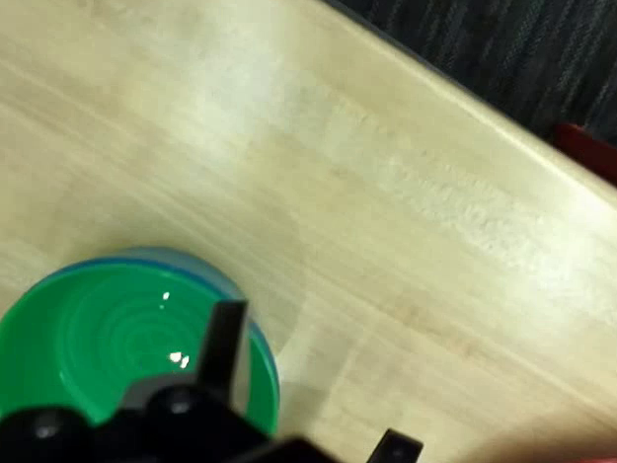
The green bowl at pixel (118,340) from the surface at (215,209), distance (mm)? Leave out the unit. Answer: 75
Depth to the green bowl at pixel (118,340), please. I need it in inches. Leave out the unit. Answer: 13.0
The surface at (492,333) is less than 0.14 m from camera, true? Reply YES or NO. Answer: NO.
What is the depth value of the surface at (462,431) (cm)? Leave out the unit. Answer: 35.4
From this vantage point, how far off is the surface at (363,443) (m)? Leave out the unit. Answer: 0.359
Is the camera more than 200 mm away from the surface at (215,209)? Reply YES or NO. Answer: YES.
